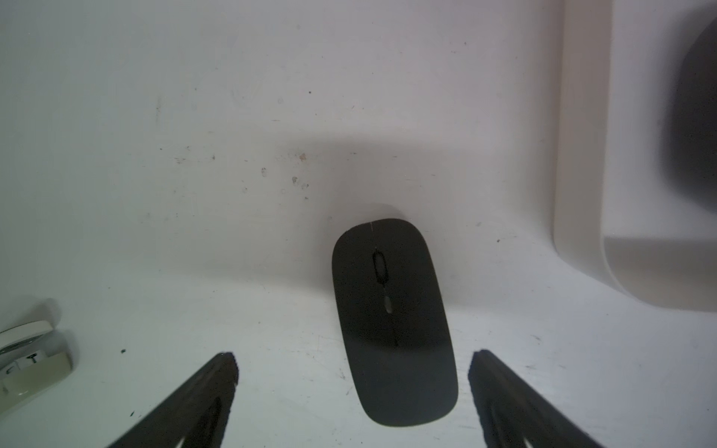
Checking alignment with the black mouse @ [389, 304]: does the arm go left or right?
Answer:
right
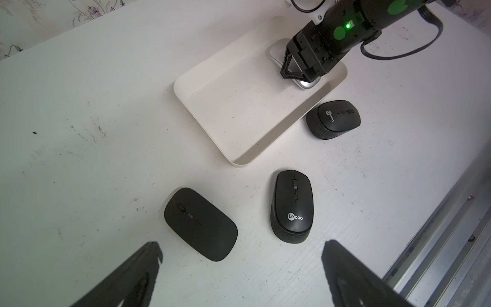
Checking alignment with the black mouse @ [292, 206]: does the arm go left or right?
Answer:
right
